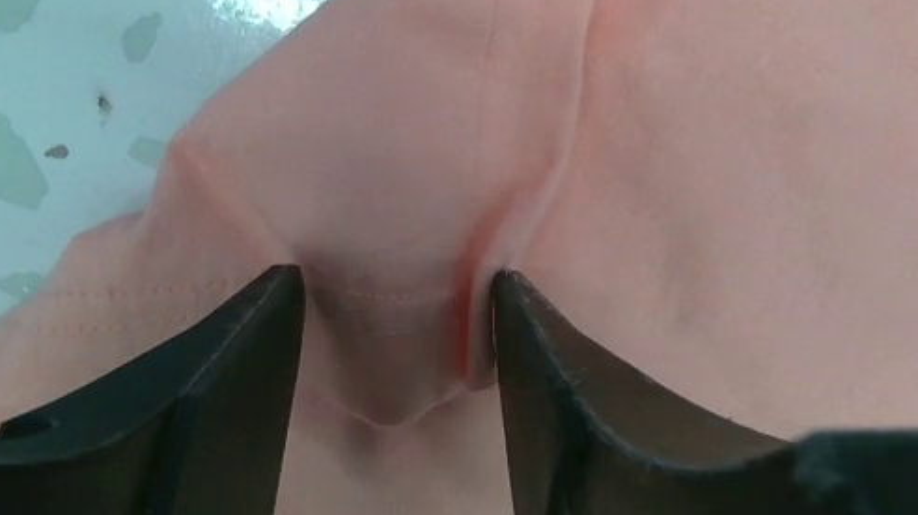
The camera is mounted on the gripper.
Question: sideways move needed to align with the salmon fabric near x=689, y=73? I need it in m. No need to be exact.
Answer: right 0.06 m

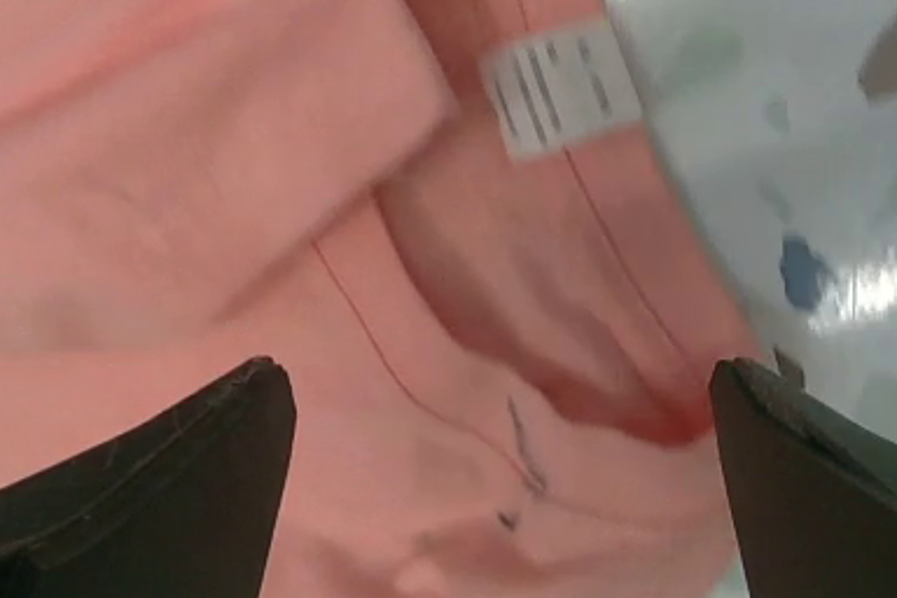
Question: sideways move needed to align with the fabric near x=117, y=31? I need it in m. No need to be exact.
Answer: left 0.10 m

